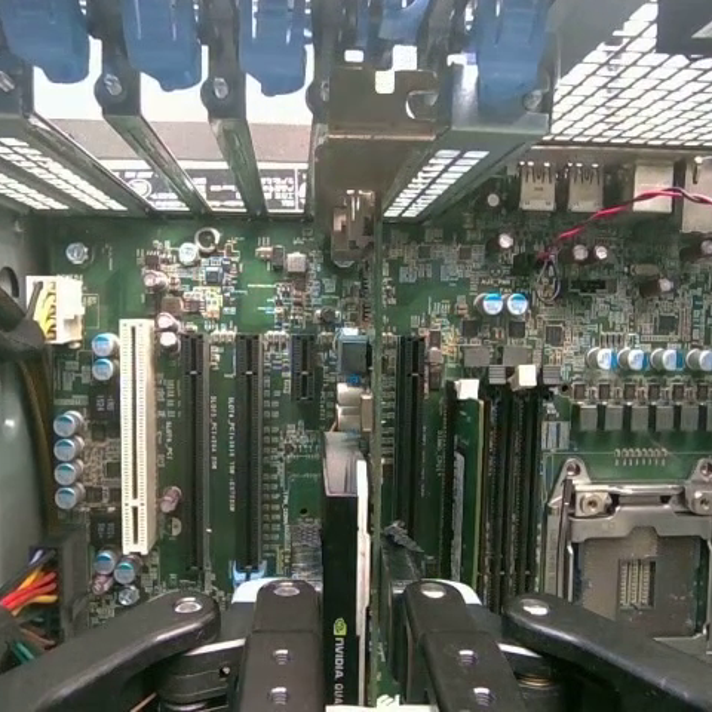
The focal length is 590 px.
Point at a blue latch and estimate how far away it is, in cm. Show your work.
Pixel: (168, 39)
Opposite edges: (126, 47), (199, 41)
Span in the image = √((199 - 126)² + (47 - 41)²) = 73 px
Physical span ≈ 1.3 cm
Distance from the camera = focal length · physical span / span in the image = 590 · 1.3 / 73 = 10.5 cm
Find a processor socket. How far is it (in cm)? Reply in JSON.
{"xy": [634, 556], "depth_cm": 23.4}
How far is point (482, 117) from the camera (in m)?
0.115
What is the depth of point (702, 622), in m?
0.238
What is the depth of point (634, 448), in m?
0.233
